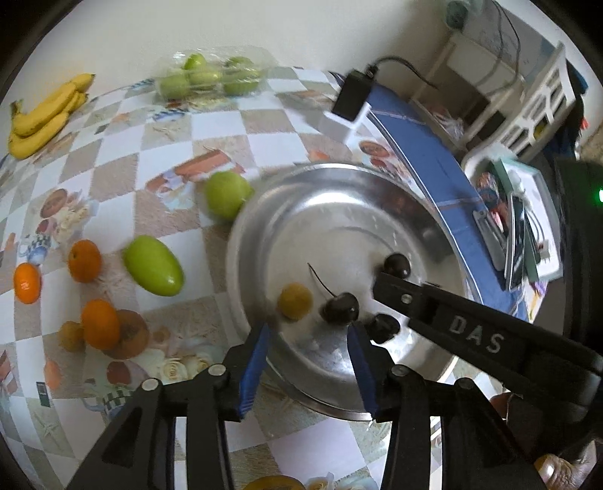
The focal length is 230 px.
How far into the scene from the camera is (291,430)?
143mm

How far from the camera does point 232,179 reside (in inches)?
6.75

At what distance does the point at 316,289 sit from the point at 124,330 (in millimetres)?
165

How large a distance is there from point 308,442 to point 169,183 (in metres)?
0.262

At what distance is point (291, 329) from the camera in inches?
6.84

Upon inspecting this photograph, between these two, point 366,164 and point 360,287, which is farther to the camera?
point 366,164

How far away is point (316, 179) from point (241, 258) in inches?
4.30

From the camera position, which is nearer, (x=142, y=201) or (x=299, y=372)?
(x=299, y=372)

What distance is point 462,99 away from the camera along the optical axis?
491 millimetres

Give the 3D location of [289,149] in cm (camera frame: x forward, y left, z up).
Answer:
(24.9, 1.9, 13.6)

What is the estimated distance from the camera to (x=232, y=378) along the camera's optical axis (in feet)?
0.243

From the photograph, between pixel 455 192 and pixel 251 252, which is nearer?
pixel 251 252

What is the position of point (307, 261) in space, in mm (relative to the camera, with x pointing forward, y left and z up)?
(200, -1, 4)

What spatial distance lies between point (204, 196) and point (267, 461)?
0.235 meters

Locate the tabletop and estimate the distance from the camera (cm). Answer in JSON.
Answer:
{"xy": [124, 181], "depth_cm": 17.6}

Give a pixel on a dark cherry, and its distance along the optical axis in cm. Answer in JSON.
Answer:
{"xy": [340, 307], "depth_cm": 17.3}

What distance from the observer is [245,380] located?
7.5cm

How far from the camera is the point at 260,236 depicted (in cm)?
18.2

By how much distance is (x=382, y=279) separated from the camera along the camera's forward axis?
14.4 centimetres
